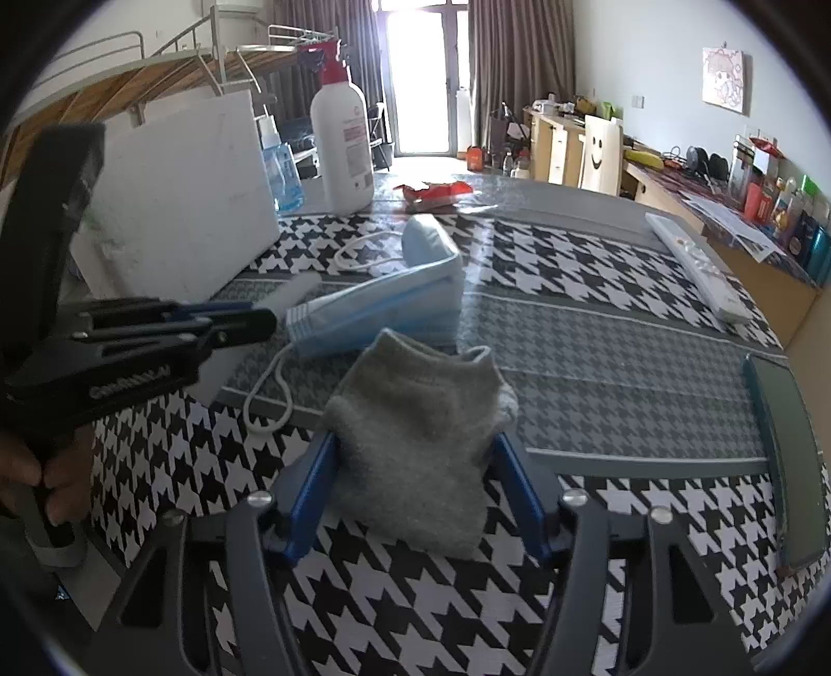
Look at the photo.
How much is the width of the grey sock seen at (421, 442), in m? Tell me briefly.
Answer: About 0.065 m across.
